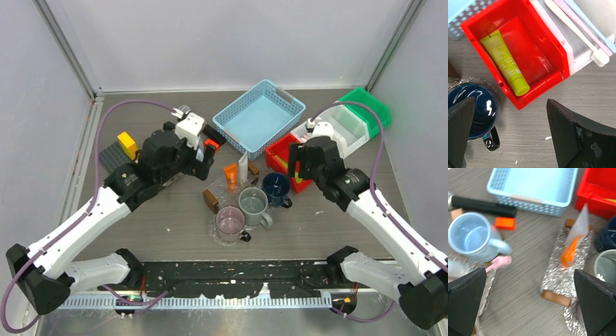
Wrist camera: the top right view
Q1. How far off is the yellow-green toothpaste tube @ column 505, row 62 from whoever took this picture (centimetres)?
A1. 28.0

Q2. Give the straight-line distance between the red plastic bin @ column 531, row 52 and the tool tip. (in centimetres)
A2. 19.8

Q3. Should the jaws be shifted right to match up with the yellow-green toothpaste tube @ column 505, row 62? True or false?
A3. false

